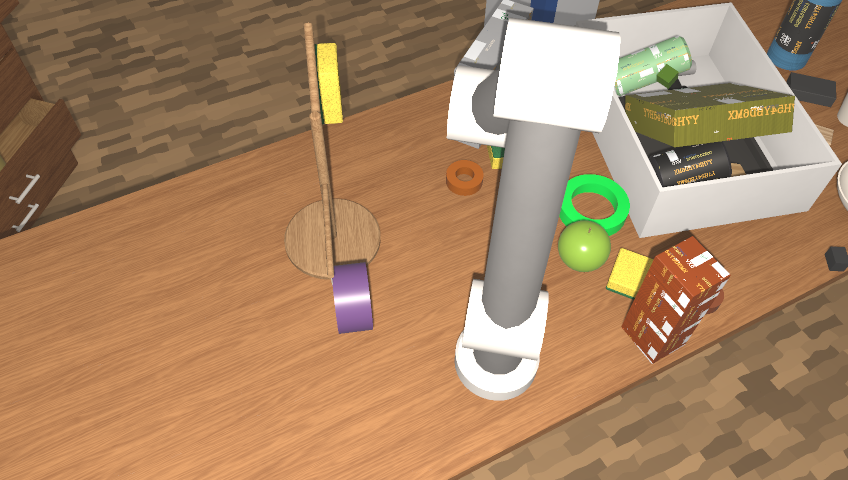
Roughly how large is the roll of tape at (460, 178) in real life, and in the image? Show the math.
True size ≈ 6.1 cm
Endpoints: (446, 178), (482, 178)
Apparent size = 482 - 446 = 36 px
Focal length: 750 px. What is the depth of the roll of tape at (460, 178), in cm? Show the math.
Distance from the camera = focal length × true size / apparent size = 750 × 6.1 / 36 = 127.1 cm
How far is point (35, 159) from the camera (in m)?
2.12
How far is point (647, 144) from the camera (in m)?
1.32
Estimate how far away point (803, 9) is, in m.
1.35
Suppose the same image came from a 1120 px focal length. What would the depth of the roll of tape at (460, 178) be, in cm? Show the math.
Distance from the camera = focal length × true size / apparent size = 1120 × 6.1 / 36 = 189.8 cm
